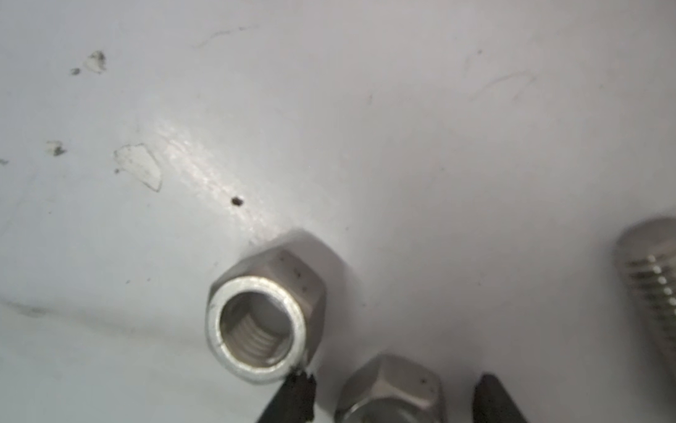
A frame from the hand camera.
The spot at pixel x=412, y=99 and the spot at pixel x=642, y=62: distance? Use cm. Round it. 5 centimeters
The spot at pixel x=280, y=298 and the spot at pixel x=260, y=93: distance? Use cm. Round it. 4 centimeters
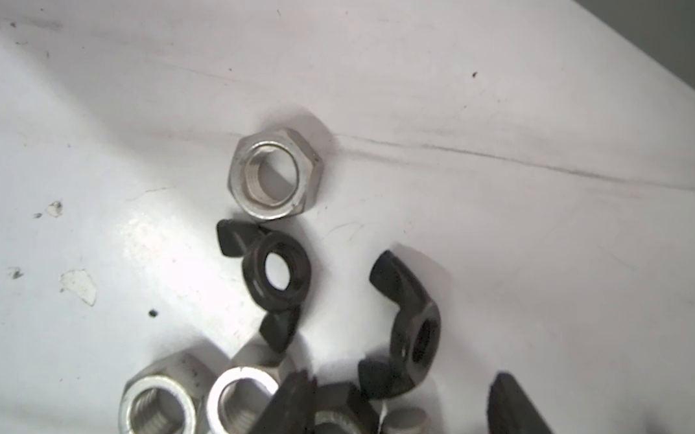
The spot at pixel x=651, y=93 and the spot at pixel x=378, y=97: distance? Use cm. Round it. 8 centimeters
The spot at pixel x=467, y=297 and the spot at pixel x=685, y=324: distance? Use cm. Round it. 6 centimeters
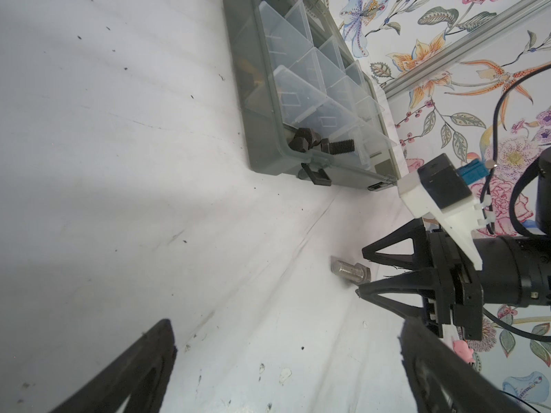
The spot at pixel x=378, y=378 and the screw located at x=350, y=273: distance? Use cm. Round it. 12 centimeters
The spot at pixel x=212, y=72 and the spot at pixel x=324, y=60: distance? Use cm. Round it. 14 centimeters
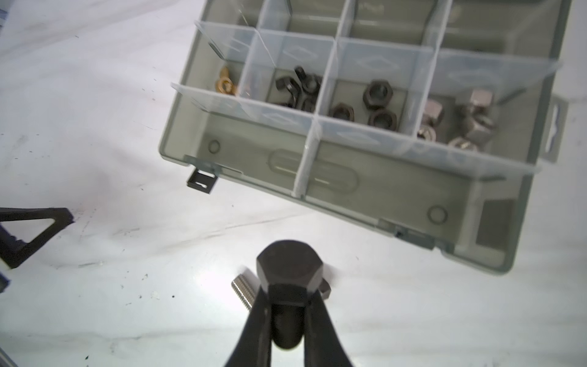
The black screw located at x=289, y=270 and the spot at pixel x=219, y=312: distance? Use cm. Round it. 20 centimeters
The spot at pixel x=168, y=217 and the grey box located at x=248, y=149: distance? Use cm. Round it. 13 centimeters
